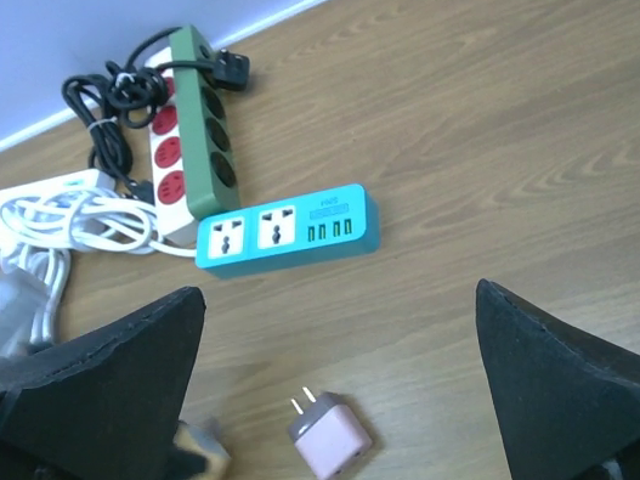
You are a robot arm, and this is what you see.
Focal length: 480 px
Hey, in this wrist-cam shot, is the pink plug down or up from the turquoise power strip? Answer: down
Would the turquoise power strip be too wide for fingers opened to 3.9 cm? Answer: Yes.
